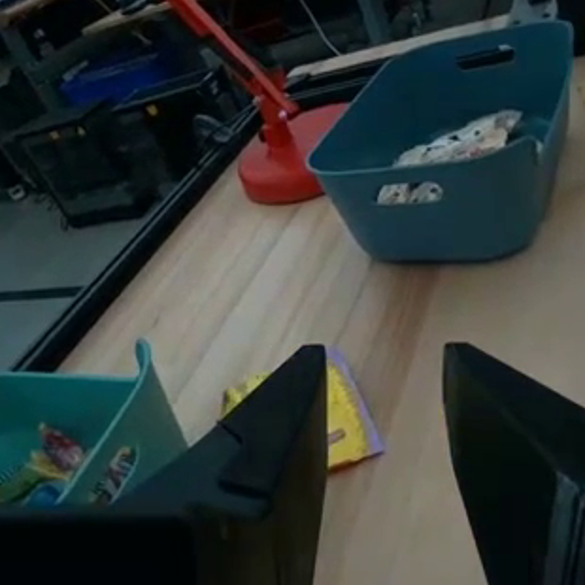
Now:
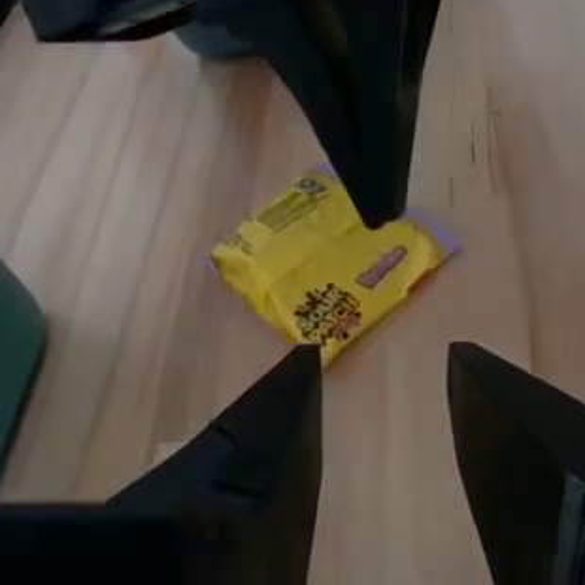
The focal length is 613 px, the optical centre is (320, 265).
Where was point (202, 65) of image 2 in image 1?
[372, 263]
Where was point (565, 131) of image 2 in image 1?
out of view
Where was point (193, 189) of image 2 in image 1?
[346, 382]
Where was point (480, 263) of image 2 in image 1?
out of view
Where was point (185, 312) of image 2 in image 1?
hidden
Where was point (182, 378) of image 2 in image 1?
hidden
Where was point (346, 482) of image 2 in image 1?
out of view
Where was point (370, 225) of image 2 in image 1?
hidden
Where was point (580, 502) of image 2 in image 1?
on the gripper
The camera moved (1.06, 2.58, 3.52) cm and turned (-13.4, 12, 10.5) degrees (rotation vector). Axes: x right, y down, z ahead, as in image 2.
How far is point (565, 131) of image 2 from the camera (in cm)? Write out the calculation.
In image 1: out of view, so can't triangulate
Depth: about 24.6 cm
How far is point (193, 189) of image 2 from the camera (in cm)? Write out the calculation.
In image 1: (346, 382)
Lens distortion: small
Without the rotation = (346, 382) rotated by (13.4, -12, -10.5) degrees = (225, 243)
Disparity in y = 243 - 189 = 54 px
Pixels from centre = 243 - 265 = -22 px
Depth = (focal length * move down - pixels from centre * move ahead) / disparity = (613 * 2.58 - (-22) * 3.52) / 54 = (1581.54 - (-77.44)) / 54 = 1658.98 / 54 = 30.7 cm
